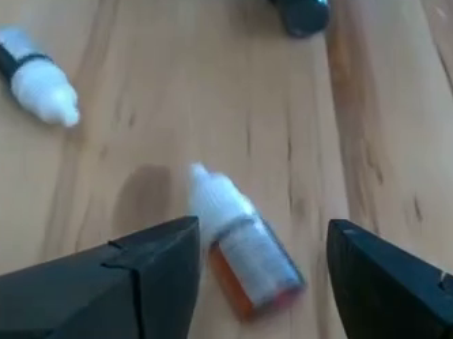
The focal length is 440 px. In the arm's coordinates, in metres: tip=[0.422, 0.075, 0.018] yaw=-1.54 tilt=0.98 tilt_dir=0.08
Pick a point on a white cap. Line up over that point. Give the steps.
White cap: pixel (218, 203)
Spot straight below the gripper: (269, 250)
Gap right in the image ≈ -0.014 m
Gap up in the image ≈ 0.014 m
Image right, in the arm's axes = (cos(yaw), sin(yaw)) = (cos(-1.54), sin(-1.54)) = (0.031, -1.000)
Image up, in the arm's axes = (-sin(yaw), cos(yaw)) = (1.000, 0.031)
Move = gap right × image right + gap up × image up = -0.014 × (0.031, -1.000) + 0.014 × (1.000, 0.031) = (0.014, 0.014) m
Target = tip + move = (0.422, 0.075) + (0.014, 0.014) = (0.436, 0.089) m
Length of the move = √(0.014² + 0.014²) = 0.01980 m
Lined up before the move (within 0.02 m)? 0.01980 < 0.02, so yes
